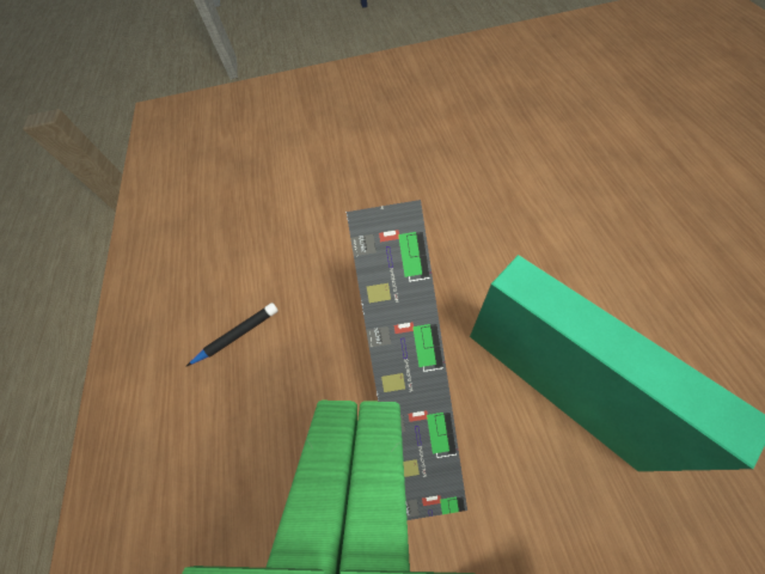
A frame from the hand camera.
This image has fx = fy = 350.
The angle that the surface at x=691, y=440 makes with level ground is 90°.
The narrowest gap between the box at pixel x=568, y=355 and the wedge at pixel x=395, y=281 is 0.03m.
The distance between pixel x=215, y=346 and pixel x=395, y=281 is 0.18m.
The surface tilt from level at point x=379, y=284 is 33°.
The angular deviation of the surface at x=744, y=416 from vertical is 90°.
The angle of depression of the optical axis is 61°.
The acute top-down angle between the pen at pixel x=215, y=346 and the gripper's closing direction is 39°.
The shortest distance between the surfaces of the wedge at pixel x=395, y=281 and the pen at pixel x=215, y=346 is 0.08m.
